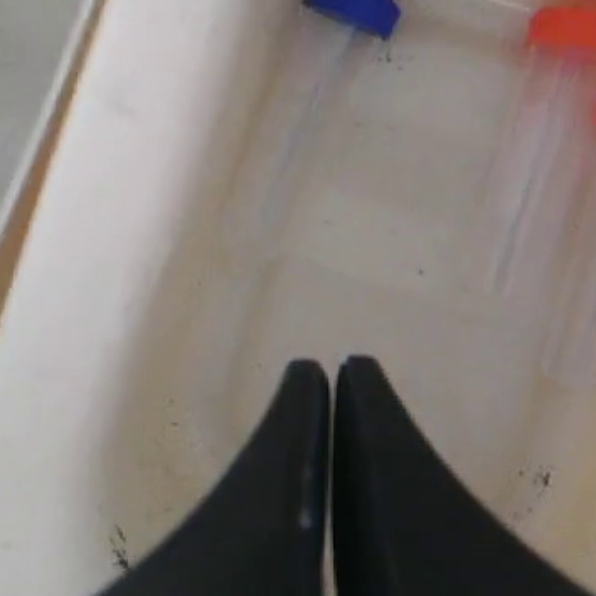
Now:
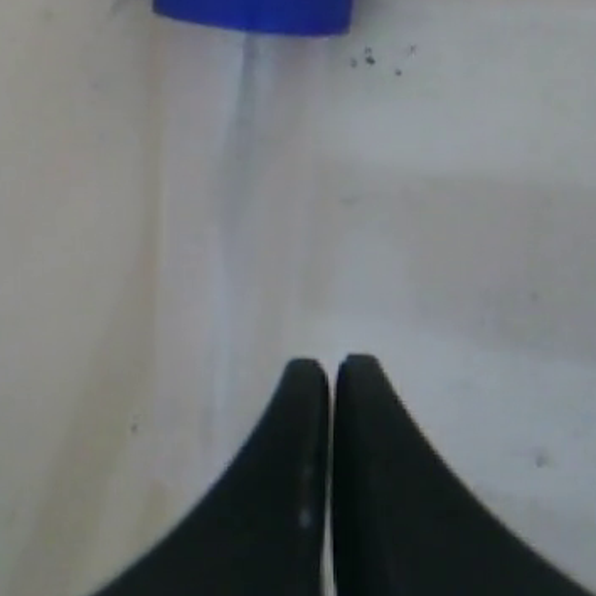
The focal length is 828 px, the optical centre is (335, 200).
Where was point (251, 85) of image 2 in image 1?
[326, 55]
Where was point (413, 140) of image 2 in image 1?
[398, 101]
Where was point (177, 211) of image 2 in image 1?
[267, 109]
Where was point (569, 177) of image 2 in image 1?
[467, 135]
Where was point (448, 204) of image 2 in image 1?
[408, 136]
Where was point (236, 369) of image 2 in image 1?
[274, 201]
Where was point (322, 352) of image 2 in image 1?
[324, 200]
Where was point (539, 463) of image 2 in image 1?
[421, 275]
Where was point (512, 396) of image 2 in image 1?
[416, 238]
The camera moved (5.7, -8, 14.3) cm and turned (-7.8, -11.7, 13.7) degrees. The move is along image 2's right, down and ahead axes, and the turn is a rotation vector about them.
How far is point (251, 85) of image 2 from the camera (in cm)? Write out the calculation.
In image 1: (326, 55)
Lens distortion: small
With the camera's turn undone = (326, 55) rotated by (7.8, 11.7, -13.7) degrees = (448, -81)
Disparity in x = 448 - 251 = 197 px
Pixels from centre = 448 - 335 = 113 px
Depth = (focal length * move right - pixels from centre * move ahead) / disparity = (828 * 5.7 - 113 * 14.3) / 197 = (4719.6 - 1615.9) / 197 = 3103.7 / 197 = 15.8 cm
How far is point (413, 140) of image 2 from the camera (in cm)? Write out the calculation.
In image 1: (398, 101)
Lens distortion: small
With the camera's turn undone = (398, 101) rotated by (7.8, 11.7, -13.7) degrees = (535, -55)
Disparity in y = -55 - 140 = -195 px
Pixels from centre = -55 - 200 = -255 px
Depth = (focal length * move down - pixels from centre * move ahead) / disparity = (828 * (-8) - (-255) * 14.3) / (-195) = (-6624 - (-3646.5)) / (-195) = -2977.5 / (-195) = 15.3 cm
